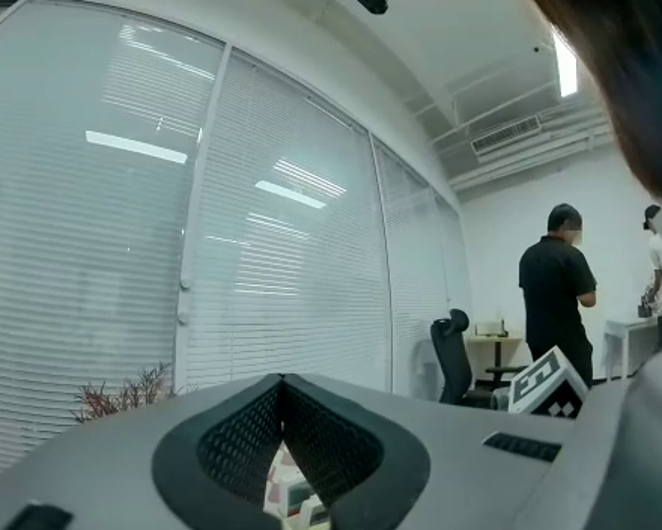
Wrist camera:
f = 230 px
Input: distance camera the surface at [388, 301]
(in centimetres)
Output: 131.3 cm
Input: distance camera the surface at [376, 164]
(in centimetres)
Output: 149.8 cm
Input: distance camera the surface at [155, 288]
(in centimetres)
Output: 49.0 cm
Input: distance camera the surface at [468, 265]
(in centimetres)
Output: 307.7 cm
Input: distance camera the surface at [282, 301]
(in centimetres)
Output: 78.5 cm
